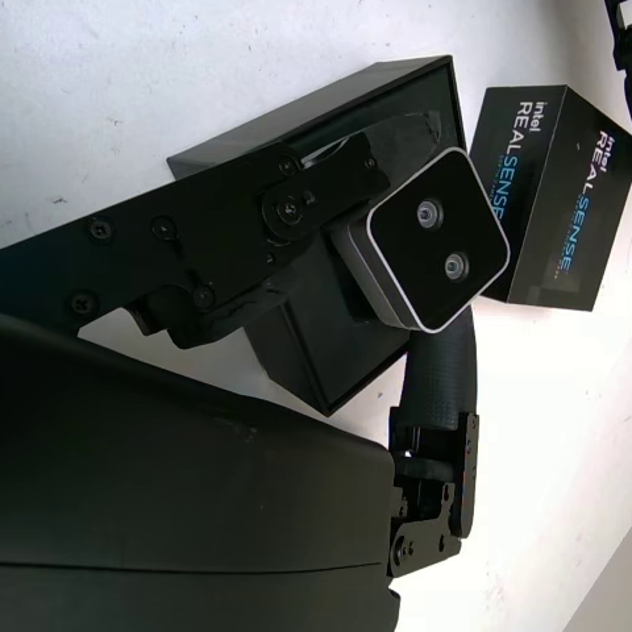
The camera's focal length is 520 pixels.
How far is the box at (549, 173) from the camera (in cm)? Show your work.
True span ≈ 9.3 cm
Opposite edges: (514, 302), (572, 90)
Span in the image = √((572 - 514)² + (302 - 90)²) = 220 px
Distance = focal length · true span / span in the image = 520 · 9.3 / 220 = 22.0 cm
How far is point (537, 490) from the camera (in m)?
0.384
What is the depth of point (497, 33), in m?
0.234
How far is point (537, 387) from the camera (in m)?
0.337
